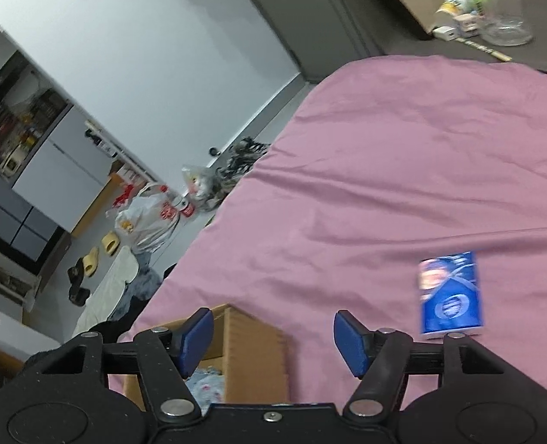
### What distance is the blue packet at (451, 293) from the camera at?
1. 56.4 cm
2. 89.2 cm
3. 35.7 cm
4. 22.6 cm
4

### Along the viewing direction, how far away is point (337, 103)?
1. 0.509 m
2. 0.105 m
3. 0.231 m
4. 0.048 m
1

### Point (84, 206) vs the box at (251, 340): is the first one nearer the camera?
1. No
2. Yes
1

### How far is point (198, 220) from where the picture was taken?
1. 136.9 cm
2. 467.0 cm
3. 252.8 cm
1

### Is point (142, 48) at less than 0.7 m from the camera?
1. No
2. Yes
1

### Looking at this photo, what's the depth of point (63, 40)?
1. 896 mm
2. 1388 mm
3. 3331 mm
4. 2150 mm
1

